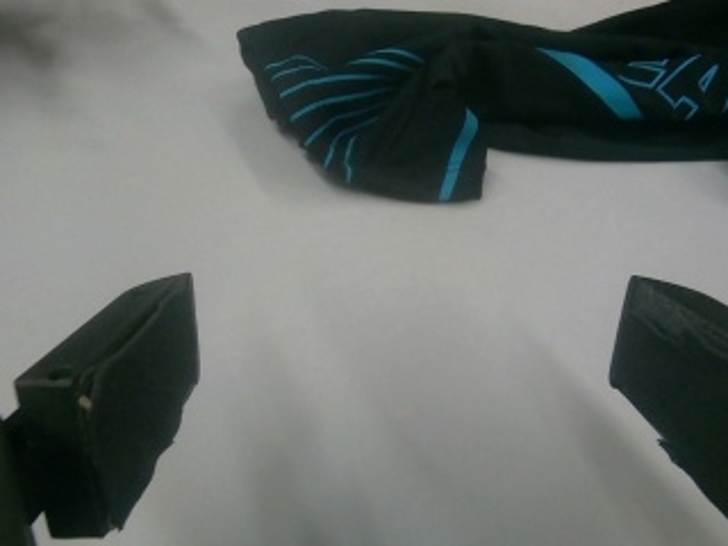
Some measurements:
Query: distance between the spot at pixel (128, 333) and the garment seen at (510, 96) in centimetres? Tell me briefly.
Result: Approximately 21.7 centimetres.
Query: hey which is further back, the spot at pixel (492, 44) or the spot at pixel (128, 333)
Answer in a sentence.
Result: That would be the spot at pixel (492, 44).
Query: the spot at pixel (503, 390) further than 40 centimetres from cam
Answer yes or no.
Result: no
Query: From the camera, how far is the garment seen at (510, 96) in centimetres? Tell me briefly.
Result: Around 23.7 centimetres.
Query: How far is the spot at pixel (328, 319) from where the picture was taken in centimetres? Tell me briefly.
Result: Roughly 17.5 centimetres from the viewpoint.
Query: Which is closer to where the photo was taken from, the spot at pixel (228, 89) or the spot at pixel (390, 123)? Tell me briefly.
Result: The spot at pixel (390, 123), by the look of it.
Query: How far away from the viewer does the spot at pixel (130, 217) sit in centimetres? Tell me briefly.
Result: Depth: 20.9 centimetres.
